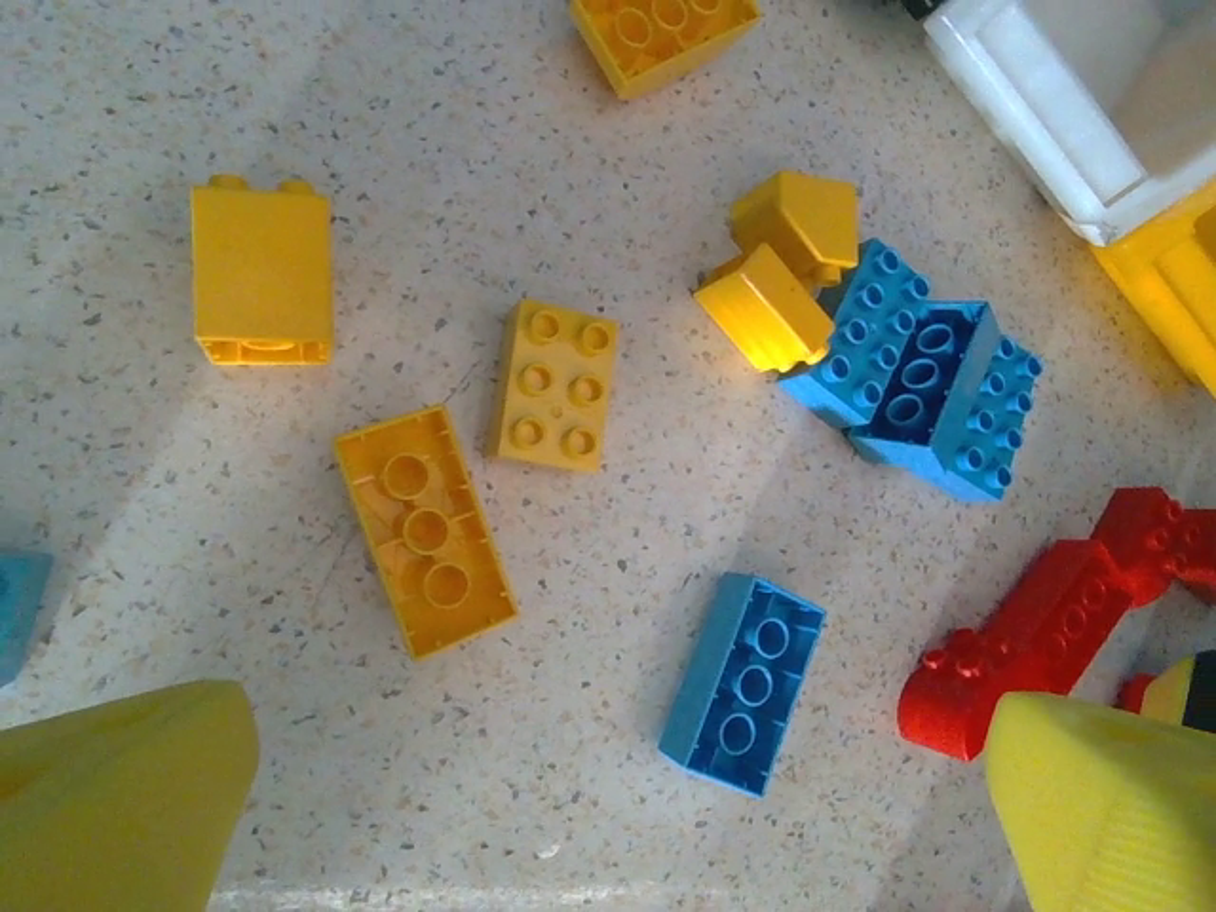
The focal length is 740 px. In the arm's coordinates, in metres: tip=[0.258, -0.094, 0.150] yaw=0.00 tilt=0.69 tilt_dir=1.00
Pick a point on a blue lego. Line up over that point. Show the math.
Blue lego: pixel (728, 721)
Going straight down, the gripper lands at: (442, 618)
Gap right in the picture ~ 0.092 m
Gap up in the picture ~ -0.036 m
Picture right, in the arm's axes = (cos(yaw), sin(yaw)) = (cos(0.00), sin(0.00)) = (1.000, 0.000)
Picture up, in the arm's axes = (-sin(yaw), cos(yaw)) = (0.000, 1.000)
Move = gap right * picture right + gap up * picture up = 0.092 * (1.000, 0.000) + (-0.036) * (0.000, 1.000) = (0.092, -0.036) m
New position = tip + move = (0.258, -0.094) + (0.092, -0.036) = (0.350, -0.130) m
Distance to move = sqrt(0.092**2 + (-0.036)**2) = 0.099 m
Already lined up (within 0.02 m)? 0.099 >= 0.02, so no
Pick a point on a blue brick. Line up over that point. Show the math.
Blue brick: pixel (880, 295)
Going straight down, the gripper lands at: (442, 618)
Gap right in the picture ~ 0.153 m
Gap up in the picture ~ 0.109 m
Picture right, in the arm's axes = (cos(yaw), sin(yaw)) = (cos(0.00), sin(0.00)) = (1.000, 0.000)
Picture up, in the arm's axes = (-sin(yaw), cos(yaw)) = (0.000, 1.000)
Move = gap right * picture right + gap up * picture up = 0.153 * (1.000, 0.000) + 0.109 * (0.000, 1.000) = (0.153, 0.109) m
New position = tip + move = (0.258, -0.094) + (0.153, 0.109) = (0.411, 0.015) m
Distance to move = sqrt(0.153**2 + 0.109**2) = 0.188 m
Already lined up (within 0.02 m)? 0.188 >= 0.02, so no
